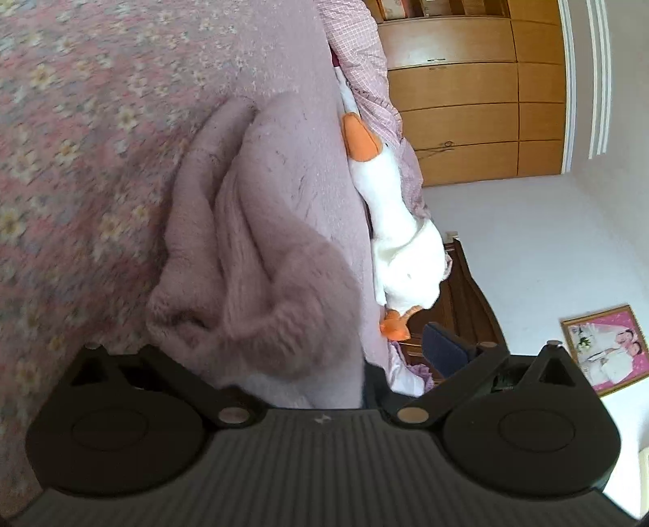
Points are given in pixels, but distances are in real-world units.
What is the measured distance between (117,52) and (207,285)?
0.116 metres

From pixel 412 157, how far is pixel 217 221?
4.572 feet

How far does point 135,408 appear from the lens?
54mm

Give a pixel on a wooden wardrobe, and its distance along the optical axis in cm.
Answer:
[467,101], 226.8 cm

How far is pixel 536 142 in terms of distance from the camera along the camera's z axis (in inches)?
92.25

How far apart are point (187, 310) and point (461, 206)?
2.804 meters

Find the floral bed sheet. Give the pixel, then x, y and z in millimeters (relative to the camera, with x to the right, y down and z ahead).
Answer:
(81, 142), at (-90, -42, 79)

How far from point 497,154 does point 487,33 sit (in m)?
1.208

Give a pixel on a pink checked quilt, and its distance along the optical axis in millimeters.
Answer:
(365, 61), 745 millimeters

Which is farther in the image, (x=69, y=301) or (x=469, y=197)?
(x=469, y=197)

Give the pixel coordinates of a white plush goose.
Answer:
[402,243]

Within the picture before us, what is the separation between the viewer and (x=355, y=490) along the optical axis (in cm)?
4.1

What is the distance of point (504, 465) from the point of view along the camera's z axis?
0.040 meters

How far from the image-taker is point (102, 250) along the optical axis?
9.1cm

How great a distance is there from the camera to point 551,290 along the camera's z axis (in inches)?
64.22

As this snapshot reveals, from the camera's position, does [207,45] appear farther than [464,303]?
No

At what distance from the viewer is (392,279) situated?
99.4 cm

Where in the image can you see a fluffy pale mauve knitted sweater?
(264, 243)

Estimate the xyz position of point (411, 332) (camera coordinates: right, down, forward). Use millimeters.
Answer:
(458, 411, 1533)

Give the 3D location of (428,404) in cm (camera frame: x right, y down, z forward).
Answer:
(2.5, 3.6, 6.4)

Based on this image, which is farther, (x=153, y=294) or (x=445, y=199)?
(x=445, y=199)

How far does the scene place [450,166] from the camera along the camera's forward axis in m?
2.732
